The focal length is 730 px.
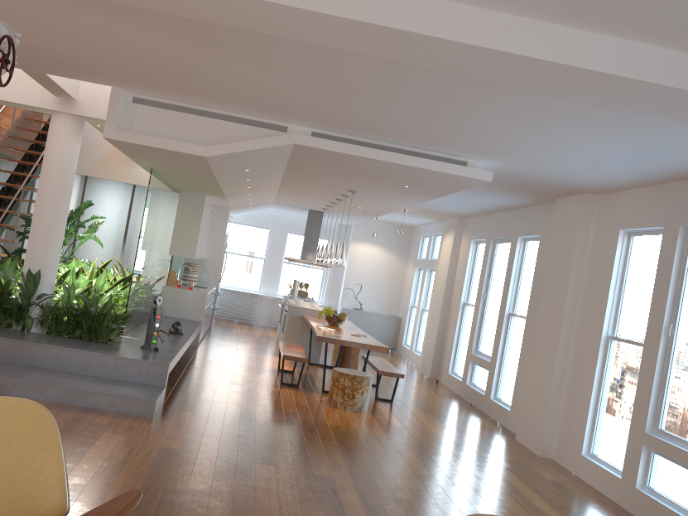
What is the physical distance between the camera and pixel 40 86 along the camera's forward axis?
721 centimetres

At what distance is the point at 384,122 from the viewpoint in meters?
5.75

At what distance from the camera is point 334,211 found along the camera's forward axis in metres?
13.2

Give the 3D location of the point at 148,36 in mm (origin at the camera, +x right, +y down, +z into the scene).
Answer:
(-1195, -1352, 4465)

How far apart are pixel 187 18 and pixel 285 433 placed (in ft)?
12.5

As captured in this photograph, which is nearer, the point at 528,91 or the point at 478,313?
the point at 528,91

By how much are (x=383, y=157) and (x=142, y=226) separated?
3145mm

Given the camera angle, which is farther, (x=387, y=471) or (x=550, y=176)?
(x=550, y=176)

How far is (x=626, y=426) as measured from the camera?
250 inches

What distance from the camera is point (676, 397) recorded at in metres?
5.71

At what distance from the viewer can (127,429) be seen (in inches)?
223

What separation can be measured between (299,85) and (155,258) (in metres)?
5.24

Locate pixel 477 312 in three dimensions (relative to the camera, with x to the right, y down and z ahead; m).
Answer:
(1.93, 0.79, 10.68)

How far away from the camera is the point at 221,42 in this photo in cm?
432

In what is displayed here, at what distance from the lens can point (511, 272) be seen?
9.58 m

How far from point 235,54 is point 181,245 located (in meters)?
6.84

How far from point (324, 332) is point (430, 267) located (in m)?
5.15

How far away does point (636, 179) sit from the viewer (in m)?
6.31

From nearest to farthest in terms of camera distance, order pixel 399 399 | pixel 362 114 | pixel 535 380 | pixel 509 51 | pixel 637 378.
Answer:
pixel 509 51 < pixel 362 114 < pixel 637 378 < pixel 535 380 < pixel 399 399

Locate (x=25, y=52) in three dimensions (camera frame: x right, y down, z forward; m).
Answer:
(-2.40, -1.55, 5.48)

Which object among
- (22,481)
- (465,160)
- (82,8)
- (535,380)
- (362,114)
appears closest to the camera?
(22,481)

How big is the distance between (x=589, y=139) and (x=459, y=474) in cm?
291

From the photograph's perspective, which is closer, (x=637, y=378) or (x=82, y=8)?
(x=82, y=8)
